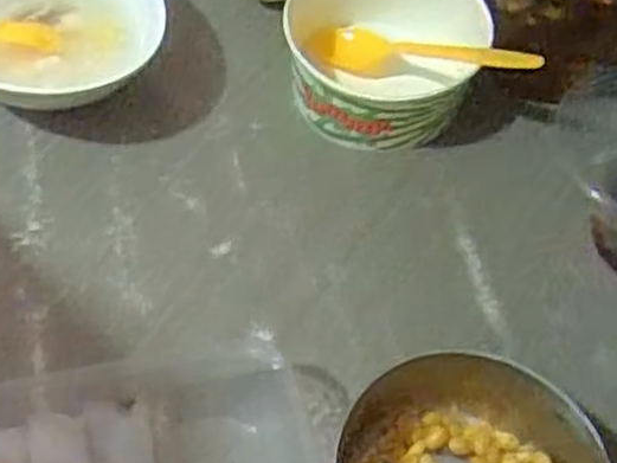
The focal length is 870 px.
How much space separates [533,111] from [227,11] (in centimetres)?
18.1

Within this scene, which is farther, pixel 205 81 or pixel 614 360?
pixel 205 81

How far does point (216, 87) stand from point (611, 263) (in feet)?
0.73

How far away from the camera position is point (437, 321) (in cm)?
40.0

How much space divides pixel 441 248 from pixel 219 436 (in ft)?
0.46

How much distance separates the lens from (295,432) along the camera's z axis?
36.9 cm

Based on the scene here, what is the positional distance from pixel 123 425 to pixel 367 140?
19.2 centimetres

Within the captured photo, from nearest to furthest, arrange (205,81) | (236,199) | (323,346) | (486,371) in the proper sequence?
(486,371) < (323,346) < (236,199) < (205,81)

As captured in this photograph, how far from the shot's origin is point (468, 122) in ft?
1.53

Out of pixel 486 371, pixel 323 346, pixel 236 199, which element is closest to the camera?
pixel 486 371

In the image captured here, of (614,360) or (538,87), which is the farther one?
(538,87)

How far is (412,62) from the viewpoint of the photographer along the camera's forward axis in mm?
463

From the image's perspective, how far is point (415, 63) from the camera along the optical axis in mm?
463

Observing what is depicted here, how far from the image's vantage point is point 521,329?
39.8cm

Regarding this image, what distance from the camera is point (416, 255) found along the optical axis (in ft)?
1.39

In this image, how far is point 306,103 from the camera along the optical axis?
44.9cm

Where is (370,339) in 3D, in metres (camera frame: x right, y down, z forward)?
(0.028, 0.048, 0.395)

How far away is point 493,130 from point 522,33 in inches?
2.04

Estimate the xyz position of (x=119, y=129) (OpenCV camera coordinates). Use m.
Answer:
(-0.103, -0.056, 0.472)

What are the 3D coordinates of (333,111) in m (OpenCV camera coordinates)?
(0.012, -0.060, 0.443)

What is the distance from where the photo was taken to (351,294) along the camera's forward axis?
410 mm

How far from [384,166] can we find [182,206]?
0.350ft
